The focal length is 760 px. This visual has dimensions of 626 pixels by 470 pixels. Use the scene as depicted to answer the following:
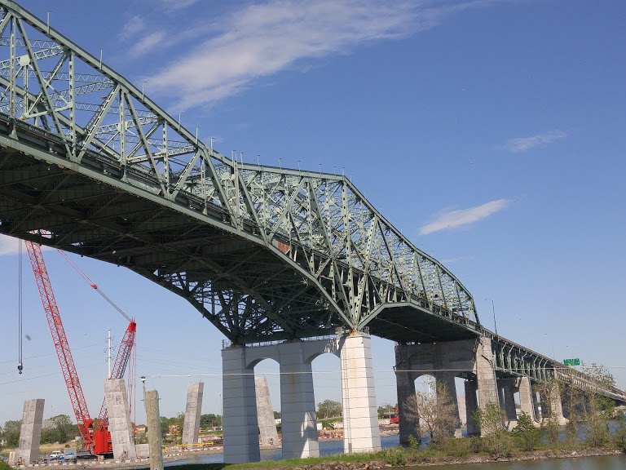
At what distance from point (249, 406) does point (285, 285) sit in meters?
15.4

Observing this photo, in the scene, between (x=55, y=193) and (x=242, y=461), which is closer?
(x=55, y=193)

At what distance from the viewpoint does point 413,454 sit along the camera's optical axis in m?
77.0

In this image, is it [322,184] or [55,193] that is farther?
[322,184]

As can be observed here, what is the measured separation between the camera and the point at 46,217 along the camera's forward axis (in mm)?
50098

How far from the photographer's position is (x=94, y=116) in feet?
146

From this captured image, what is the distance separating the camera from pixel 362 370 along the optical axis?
245 ft

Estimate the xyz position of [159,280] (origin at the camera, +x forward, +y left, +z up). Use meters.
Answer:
(68.17, 13.69, -4.03)

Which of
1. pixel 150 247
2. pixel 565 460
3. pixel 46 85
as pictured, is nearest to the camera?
pixel 46 85

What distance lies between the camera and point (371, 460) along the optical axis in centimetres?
7111

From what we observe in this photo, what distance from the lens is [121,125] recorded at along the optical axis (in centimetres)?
4528

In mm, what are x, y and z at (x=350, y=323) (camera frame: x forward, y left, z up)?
(76013, -3699, -8827)

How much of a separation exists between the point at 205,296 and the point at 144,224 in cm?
2389

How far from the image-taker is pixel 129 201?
4810cm

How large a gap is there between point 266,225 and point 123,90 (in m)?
18.9

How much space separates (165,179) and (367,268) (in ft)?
118

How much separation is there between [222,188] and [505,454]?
1677 inches

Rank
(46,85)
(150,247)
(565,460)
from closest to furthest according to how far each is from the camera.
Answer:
(46,85), (150,247), (565,460)

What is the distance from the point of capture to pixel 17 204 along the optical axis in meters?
46.7

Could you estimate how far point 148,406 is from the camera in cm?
3666

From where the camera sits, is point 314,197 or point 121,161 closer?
point 121,161

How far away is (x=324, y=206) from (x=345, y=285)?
829cm

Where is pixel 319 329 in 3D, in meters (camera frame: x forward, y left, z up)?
(79.31, -0.63, -9.80)
